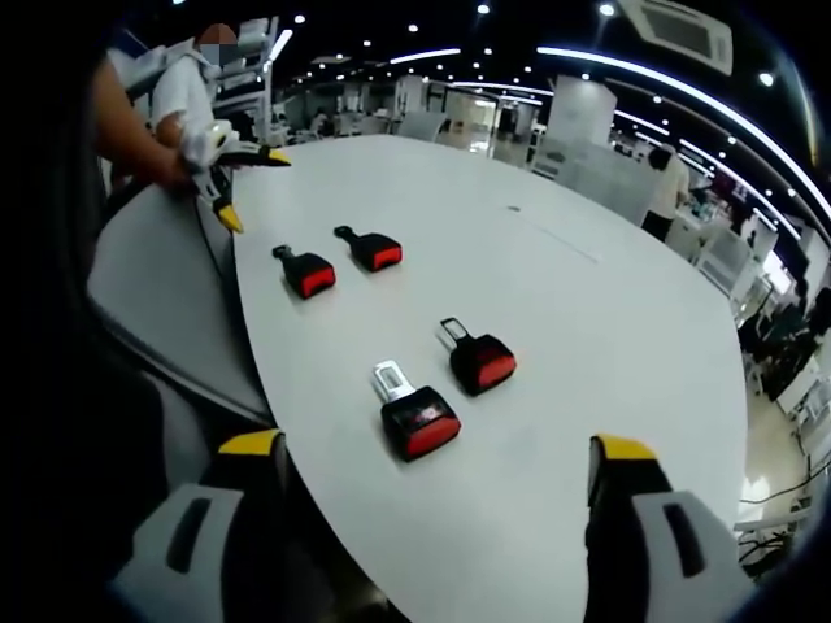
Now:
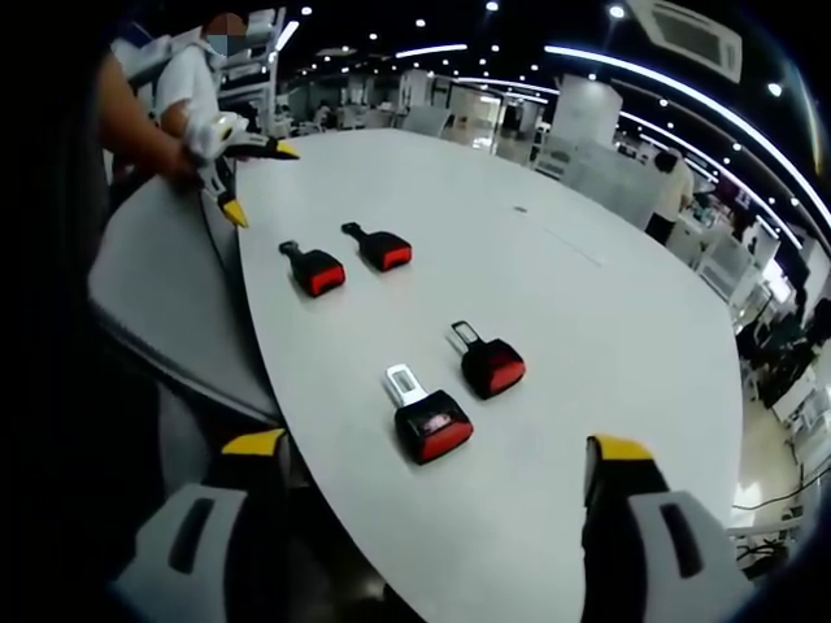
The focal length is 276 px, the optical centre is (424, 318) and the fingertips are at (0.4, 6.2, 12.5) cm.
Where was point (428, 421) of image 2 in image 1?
[415, 417]
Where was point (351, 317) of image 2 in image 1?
[342, 317]
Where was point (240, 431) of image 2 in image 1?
[237, 431]
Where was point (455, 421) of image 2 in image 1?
[442, 417]
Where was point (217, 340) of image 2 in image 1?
[212, 343]
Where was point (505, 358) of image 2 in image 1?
[495, 353]
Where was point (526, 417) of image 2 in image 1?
[519, 413]
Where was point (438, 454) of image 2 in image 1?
[425, 451]
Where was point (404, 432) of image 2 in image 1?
[390, 429]
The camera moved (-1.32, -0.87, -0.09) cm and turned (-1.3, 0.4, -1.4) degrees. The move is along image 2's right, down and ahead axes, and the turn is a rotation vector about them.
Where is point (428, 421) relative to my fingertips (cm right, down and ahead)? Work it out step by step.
Same point in image 1: (415, 417)
Lens distortion: too large to triangulate
Estimated depth ≈ 19.7 cm
Right of the camera ≈ 0.3 cm
Down from the camera ≈ 7.8 cm
Offset = (right, down, depth) - fingertips = (0.3, 7.8, 19.7) - (0.4, 6.2, 12.5) = (-0.1, 1.6, 7.2) cm
Between the fingers? no
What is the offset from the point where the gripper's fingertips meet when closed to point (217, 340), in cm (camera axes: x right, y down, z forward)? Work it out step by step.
Same point in image 1: (212, 343)
Lens distortion: too large to triangulate
Estimated depth ≈ 21.1 cm
Right of the camera ≈ -20.1 cm
Down from the camera ≈ 2.2 cm
Offset = (right, down, depth) - fingertips = (-20.1, 2.2, 21.1) - (0.4, 6.2, 12.5) = (-20.5, -4.0, 8.6) cm
Between the fingers? no
